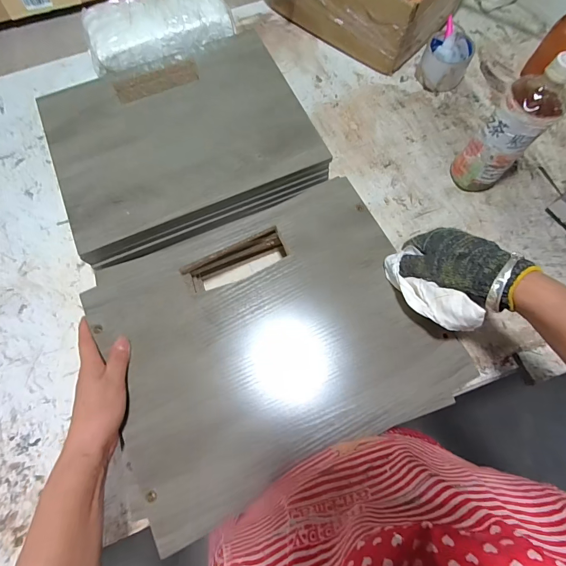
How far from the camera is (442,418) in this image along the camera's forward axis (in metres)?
1.286

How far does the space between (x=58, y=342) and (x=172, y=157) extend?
314mm

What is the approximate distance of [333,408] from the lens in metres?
0.360

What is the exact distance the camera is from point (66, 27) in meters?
0.690

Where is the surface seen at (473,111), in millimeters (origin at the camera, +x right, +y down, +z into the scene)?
(359, -324, 615)

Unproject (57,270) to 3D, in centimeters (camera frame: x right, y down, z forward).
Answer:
(-35.2, -2.0, 51.0)

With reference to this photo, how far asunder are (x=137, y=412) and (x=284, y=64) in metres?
0.661

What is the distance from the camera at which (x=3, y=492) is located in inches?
16.26

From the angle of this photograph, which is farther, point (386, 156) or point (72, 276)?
point (386, 156)

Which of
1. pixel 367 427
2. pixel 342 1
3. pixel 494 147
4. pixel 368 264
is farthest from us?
pixel 342 1

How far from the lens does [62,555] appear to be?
26.7cm

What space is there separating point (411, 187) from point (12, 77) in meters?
0.799

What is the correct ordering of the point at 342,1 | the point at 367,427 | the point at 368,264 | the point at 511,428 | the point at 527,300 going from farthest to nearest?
the point at 511,428 → the point at 342,1 → the point at 368,264 → the point at 367,427 → the point at 527,300

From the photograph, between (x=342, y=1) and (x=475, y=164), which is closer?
(x=475, y=164)

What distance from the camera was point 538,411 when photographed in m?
1.283

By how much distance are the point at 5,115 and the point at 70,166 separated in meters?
0.281

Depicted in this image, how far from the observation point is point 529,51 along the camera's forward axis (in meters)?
0.678

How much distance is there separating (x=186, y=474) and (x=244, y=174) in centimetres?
38.6

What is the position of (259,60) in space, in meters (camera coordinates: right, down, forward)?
(-0.040, -0.376, 0.553)

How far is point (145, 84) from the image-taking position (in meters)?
0.555

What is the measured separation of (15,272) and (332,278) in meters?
0.489

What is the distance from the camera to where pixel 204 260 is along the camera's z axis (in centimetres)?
42.2

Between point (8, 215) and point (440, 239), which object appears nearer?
point (440, 239)
